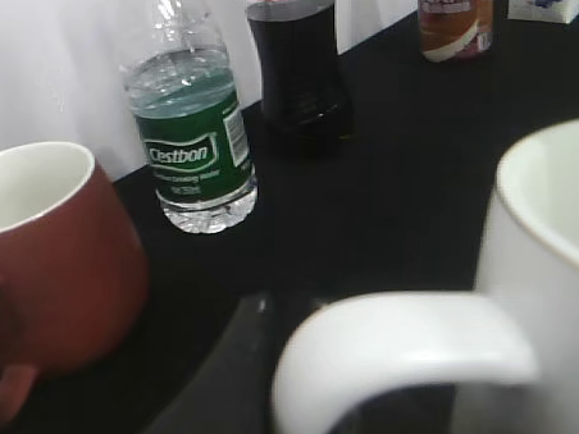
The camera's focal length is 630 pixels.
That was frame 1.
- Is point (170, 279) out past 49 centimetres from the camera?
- Nope.
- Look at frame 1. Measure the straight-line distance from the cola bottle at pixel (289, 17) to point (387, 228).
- approx 12.7 centimetres
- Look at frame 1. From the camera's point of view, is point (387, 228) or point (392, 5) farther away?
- Point (392, 5), it's more distant.
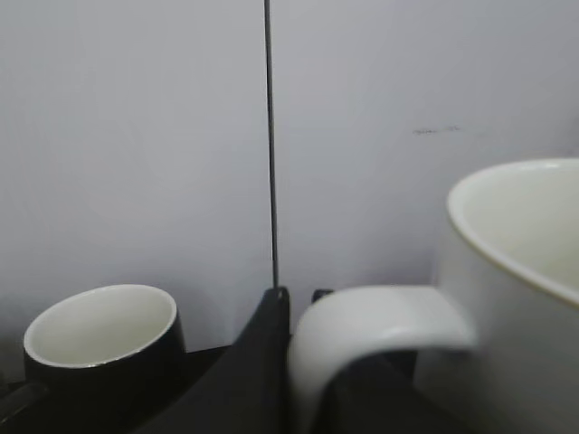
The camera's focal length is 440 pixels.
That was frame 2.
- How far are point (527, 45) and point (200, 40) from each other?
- About 29.2 centimetres, straight-line.
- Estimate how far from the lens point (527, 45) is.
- Estimated at 40.8 centimetres.
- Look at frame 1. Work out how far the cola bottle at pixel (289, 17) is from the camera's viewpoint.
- Maybe 33.9 centimetres.
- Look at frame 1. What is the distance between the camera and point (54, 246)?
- 25.1 centimetres, roughly.
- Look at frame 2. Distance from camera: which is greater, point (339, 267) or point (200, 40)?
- I'd go with point (339, 267).
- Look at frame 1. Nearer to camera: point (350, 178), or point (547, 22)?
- It looks like point (350, 178) is nearer.
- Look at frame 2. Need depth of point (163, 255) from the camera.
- Maybe 40.2 centimetres.
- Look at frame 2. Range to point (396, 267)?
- Roughly 46.2 centimetres from the viewpoint.
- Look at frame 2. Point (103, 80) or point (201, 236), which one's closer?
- Should be point (103, 80).
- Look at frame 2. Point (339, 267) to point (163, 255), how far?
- Just about 17.0 centimetres.
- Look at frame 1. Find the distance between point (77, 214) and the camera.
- Looks like 25.6 centimetres.
